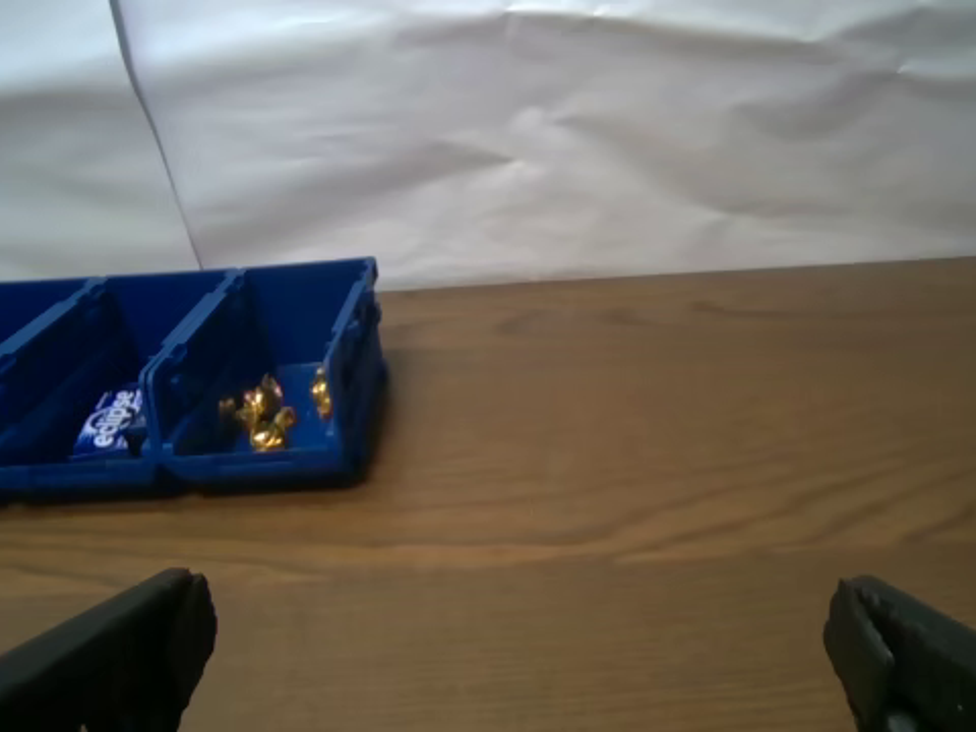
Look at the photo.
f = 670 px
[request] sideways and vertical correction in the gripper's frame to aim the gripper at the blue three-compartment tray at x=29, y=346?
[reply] Left 29.8 cm and down 9.8 cm.
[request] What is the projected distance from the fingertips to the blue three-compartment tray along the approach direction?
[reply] ~27.2 cm.
